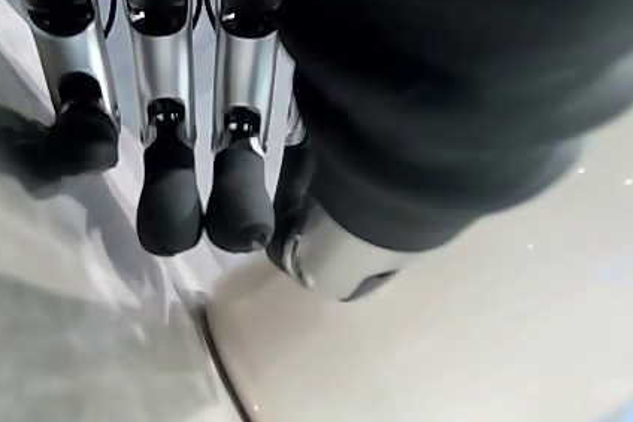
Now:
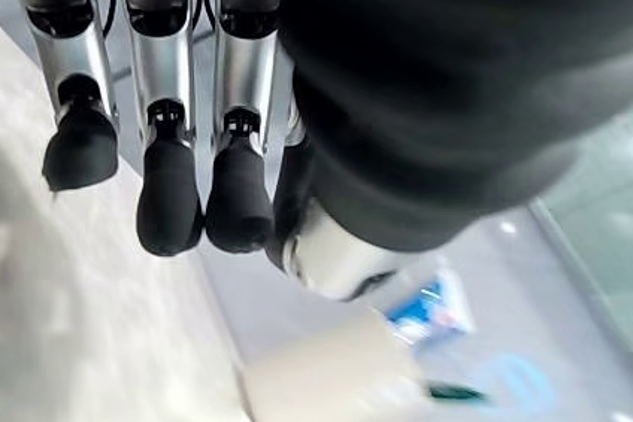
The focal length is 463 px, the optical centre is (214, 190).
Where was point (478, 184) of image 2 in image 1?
on the gripper
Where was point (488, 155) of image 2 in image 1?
on the gripper
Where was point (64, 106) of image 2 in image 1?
on the gripper
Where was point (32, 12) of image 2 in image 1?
on the gripper
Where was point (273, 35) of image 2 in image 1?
on the gripper
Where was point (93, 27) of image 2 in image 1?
on the gripper
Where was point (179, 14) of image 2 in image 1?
on the gripper
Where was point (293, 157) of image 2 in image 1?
on the gripper
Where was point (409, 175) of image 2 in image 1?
on the gripper
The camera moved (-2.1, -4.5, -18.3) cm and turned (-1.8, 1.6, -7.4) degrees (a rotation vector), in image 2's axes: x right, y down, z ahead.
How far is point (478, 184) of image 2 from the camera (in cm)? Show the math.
Same point in image 1: it moves with the camera, so can't triangulate
Depth ≈ 6.3 cm
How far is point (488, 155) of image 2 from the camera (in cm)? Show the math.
Same point in image 1: it moves with the camera, so can't triangulate
Depth ≈ 5.8 cm
